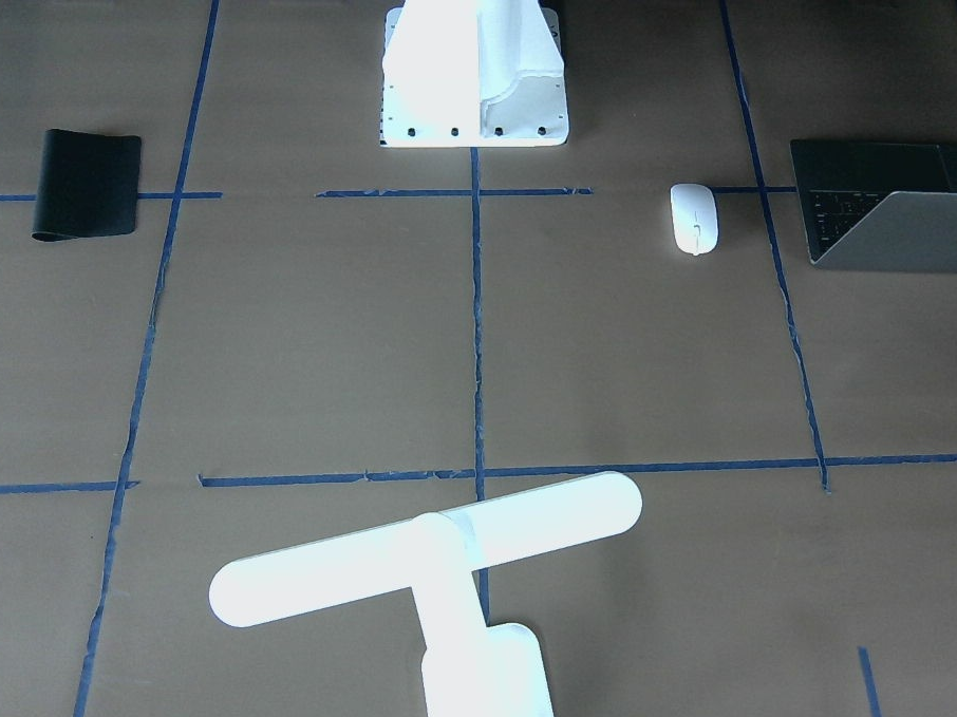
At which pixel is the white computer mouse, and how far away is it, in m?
(693, 206), 0.975 m
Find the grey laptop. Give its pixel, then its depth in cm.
(886, 207), 78.9 cm
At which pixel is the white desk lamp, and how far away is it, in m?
(486, 691), 0.420 m
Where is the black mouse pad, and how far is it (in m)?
(88, 184), 0.968 m
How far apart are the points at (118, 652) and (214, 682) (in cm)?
10.8
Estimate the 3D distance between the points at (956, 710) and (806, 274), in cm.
53.4
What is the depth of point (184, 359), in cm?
87.9
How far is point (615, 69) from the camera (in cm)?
110.6
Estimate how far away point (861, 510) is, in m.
0.840
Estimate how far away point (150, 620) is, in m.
0.756
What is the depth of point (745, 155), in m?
1.052
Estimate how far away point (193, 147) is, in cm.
100.9
